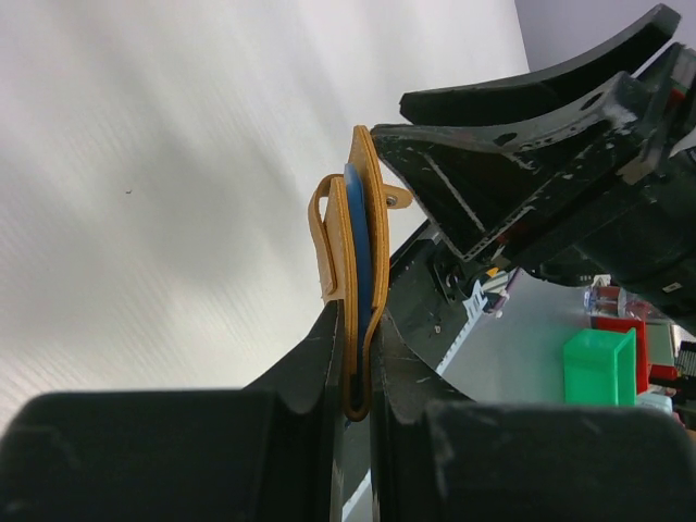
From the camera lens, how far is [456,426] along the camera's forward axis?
3.2 cm

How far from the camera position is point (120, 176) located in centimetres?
22.8

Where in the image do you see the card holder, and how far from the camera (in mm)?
(350, 250), 119 mm

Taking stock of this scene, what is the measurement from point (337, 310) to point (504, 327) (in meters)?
0.48

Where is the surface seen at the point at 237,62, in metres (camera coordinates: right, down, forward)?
(-0.076, -0.130, 0.275)

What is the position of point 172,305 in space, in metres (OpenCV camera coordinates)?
(-0.107, 0.026, 0.251)

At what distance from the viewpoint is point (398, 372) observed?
8.7 cm

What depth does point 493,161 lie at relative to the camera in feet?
0.58

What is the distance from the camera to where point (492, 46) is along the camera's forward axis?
1.691ft

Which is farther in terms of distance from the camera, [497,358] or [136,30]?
[497,358]

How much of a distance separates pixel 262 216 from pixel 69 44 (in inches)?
5.46

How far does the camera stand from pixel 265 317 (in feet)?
0.98

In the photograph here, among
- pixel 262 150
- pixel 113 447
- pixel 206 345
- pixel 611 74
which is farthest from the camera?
pixel 262 150

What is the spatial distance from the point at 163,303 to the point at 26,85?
12.6 cm

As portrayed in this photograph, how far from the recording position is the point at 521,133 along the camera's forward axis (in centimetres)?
15.9

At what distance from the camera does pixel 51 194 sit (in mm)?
206

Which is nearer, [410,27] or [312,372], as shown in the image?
[312,372]

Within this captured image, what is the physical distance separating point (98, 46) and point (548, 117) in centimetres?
22.2
